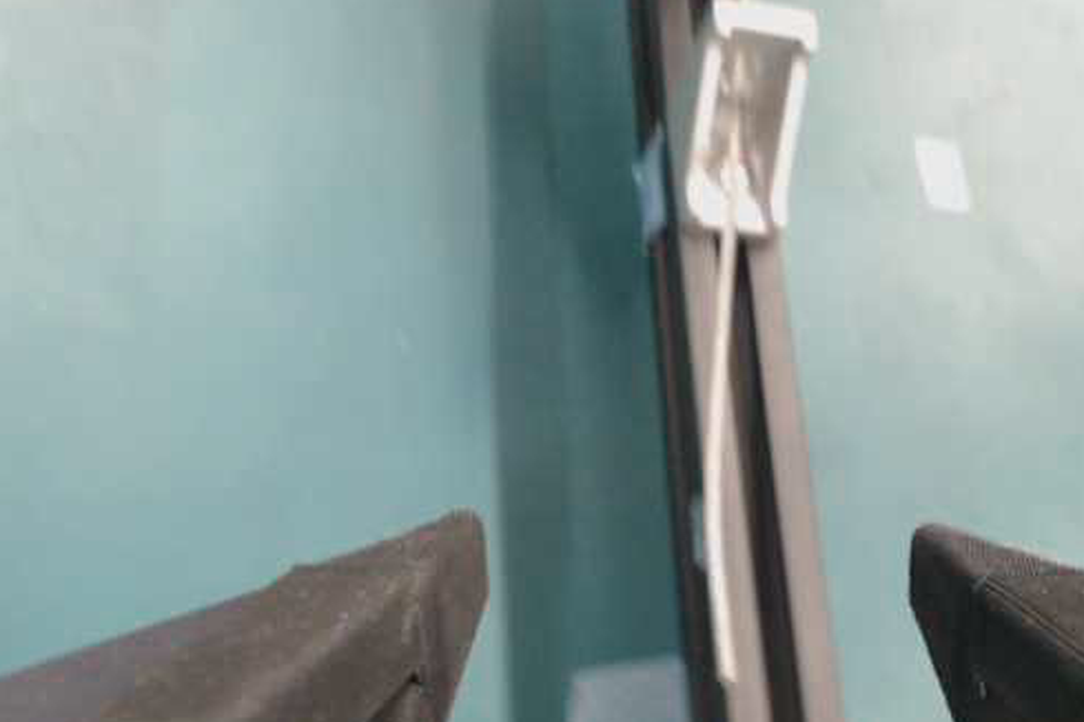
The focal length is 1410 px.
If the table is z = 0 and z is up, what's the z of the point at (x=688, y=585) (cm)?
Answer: About 2.7 cm
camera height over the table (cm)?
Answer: About 23.5 cm
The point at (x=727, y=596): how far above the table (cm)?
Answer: About 3.6 cm
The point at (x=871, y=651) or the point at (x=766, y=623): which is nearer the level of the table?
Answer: The point at (x=871, y=651)
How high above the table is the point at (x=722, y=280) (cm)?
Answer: About 3.8 cm
